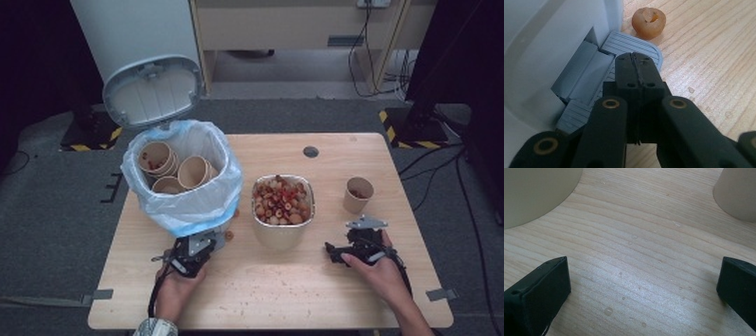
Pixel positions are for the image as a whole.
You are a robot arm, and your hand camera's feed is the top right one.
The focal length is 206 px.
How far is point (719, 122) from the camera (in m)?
0.11
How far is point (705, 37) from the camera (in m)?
0.14
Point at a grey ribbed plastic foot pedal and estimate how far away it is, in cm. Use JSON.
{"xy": [625, 44], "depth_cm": 11.9}
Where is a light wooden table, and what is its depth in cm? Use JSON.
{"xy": [733, 70], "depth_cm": 12.3}
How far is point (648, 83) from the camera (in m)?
0.08
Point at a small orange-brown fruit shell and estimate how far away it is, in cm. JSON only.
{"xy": [649, 23], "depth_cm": 13.2}
